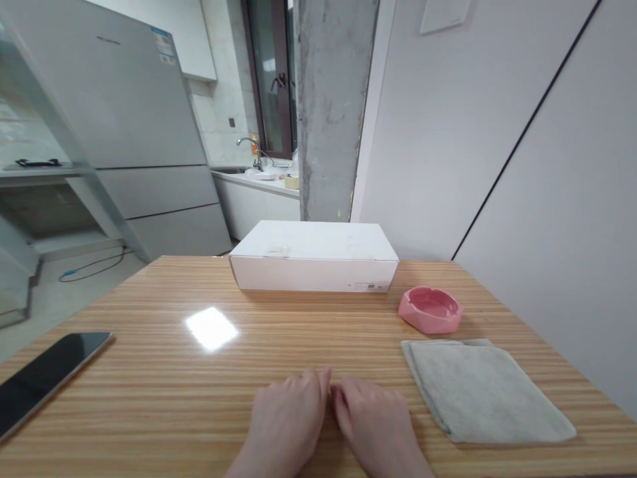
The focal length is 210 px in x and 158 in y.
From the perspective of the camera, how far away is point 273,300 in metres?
0.463

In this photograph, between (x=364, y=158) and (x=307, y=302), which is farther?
(x=364, y=158)

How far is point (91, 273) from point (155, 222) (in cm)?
96.2

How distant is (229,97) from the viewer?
6.081 ft

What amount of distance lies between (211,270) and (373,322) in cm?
42.3

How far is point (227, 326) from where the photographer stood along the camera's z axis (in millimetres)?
394

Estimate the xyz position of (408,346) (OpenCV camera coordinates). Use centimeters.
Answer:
(15.0, 23.6, 34.0)

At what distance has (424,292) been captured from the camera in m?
0.421

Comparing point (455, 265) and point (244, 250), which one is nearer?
point (244, 250)

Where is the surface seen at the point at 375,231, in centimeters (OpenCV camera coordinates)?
(15.5, -2.8, 54.6)

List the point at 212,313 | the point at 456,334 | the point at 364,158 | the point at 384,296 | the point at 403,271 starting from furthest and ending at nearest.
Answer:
the point at 364,158
the point at 403,271
the point at 384,296
the point at 212,313
the point at 456,334

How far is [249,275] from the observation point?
0.460m

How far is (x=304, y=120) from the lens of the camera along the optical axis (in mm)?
685

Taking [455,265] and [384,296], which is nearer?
[384,296]

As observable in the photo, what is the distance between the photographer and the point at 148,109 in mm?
1065

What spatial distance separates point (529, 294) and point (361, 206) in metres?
0.613

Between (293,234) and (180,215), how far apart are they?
1256 millimetres

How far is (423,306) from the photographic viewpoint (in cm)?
41.7

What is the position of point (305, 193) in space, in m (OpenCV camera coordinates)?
(-0.053, -0.252, 0.856)

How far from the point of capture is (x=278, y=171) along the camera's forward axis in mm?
1341

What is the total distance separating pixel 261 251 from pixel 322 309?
0.205 m

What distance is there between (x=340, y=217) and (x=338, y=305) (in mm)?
449

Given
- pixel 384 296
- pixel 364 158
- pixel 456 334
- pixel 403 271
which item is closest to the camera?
pixel 456 334
